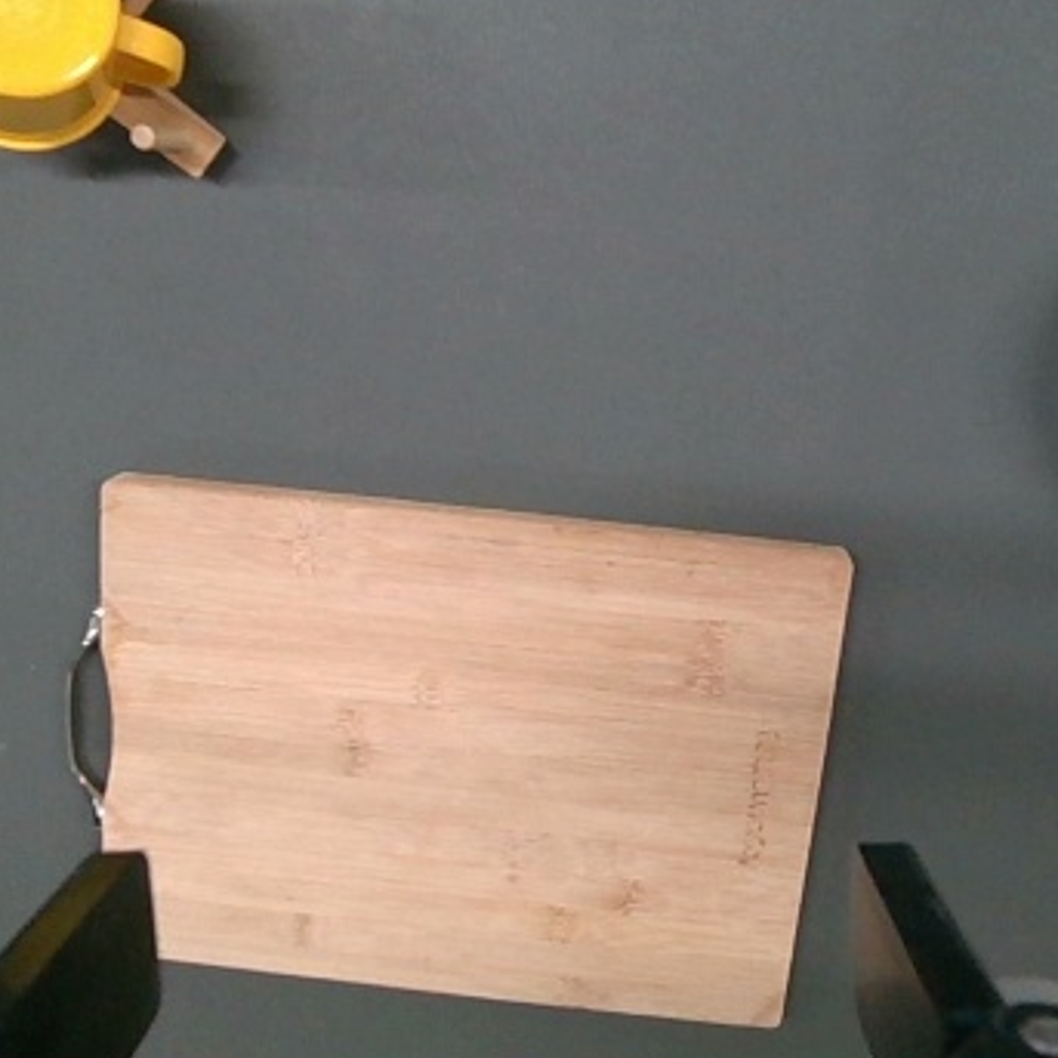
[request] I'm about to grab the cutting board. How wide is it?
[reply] 0.323 m.
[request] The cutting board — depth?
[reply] 0.547 m.
